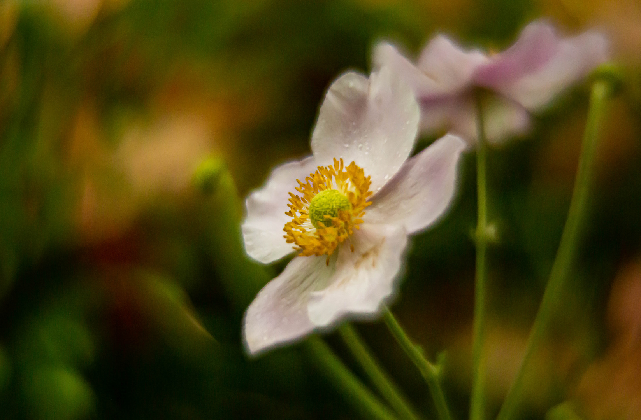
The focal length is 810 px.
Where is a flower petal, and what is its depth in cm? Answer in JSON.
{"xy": [556, 71], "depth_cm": 18.0}
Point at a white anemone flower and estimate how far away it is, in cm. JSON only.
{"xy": [346, 211], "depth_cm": 16.7}
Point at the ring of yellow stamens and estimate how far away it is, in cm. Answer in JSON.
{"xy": [327, 209], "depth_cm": 16.6}
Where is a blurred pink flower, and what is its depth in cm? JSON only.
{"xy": [497, 75], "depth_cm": 18.6}
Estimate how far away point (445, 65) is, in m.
0.187
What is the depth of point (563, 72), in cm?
18.0
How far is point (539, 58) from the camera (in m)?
0.178
